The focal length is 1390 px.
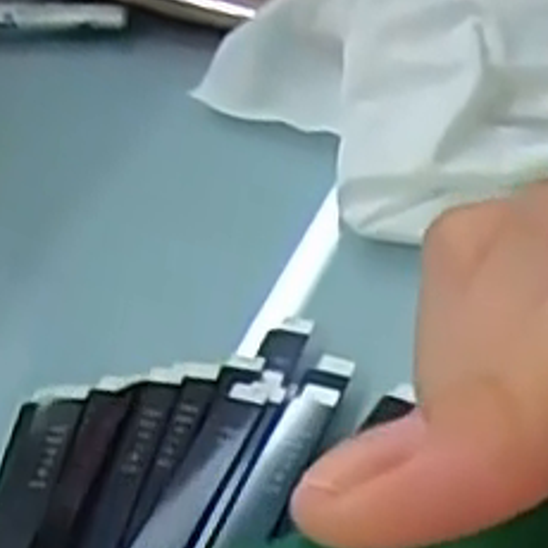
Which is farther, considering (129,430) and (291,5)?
(291,5)

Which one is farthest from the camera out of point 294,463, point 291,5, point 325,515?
point 291,5

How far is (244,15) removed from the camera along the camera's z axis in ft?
1.435

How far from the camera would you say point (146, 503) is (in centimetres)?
29.5

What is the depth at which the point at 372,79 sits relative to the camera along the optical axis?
403 mm

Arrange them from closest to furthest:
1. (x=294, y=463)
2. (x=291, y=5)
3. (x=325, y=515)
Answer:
(x=325, y=515) < (x=294, y=463) < (x=291, y=5)

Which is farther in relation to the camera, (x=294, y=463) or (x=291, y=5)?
(x=291, y=5)

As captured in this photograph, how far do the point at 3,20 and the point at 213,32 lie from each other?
0.224 feet

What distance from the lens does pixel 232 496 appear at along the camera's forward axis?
0.298 m

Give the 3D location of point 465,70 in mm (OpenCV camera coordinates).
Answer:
(54, -58, 388)

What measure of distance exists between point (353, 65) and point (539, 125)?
0.191ft

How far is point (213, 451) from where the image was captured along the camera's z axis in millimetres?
308

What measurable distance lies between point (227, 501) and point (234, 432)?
0.068ft

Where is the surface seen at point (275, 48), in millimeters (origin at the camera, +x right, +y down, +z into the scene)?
(0, -69, 423)

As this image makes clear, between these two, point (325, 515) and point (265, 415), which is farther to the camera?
point (265, 415)

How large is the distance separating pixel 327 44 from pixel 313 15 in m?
0.012

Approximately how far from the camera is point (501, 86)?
395 mm

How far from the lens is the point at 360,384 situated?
332 millimetres

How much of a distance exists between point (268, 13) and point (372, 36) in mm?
39

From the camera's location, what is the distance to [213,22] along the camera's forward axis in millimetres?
444

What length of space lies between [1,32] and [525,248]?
0.332m

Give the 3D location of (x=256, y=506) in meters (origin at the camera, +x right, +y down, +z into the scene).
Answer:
(-0.004, 0.049, 0.298)

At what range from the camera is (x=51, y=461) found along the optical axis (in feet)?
1.016
